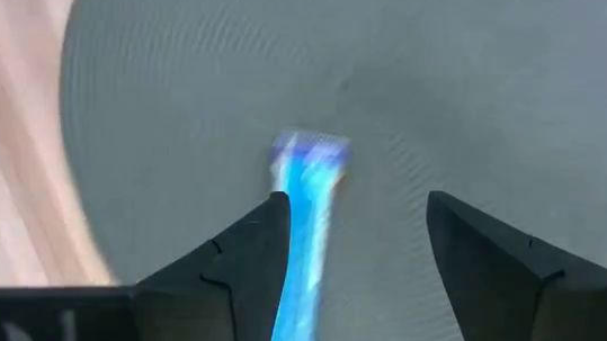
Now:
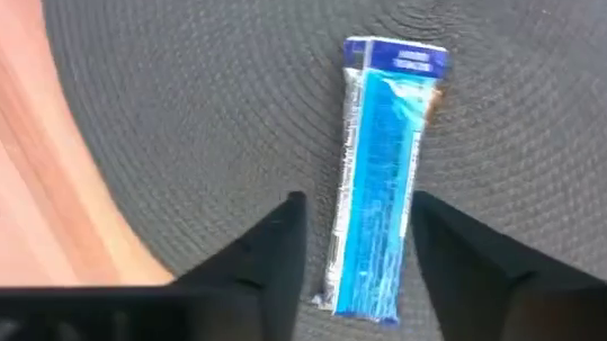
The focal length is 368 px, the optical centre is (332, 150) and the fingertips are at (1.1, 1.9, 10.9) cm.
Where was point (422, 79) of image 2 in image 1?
[329, 165]
